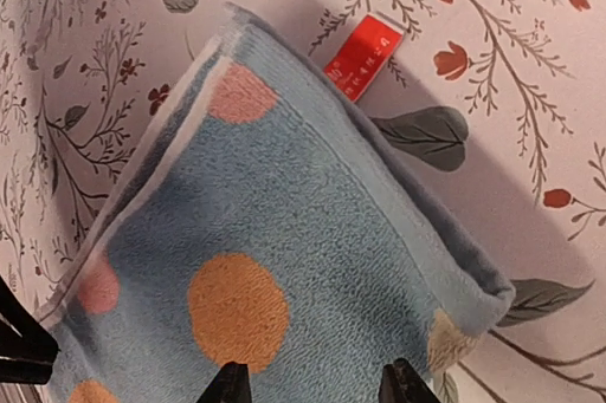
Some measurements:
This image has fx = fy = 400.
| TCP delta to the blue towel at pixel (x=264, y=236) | 1.6 cm left, then 1.2 cm up, then 4.8 cm forward |
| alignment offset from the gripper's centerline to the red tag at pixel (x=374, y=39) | 2.1 cm right, then 7.2 cm up |
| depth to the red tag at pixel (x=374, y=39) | 12.8 cm |
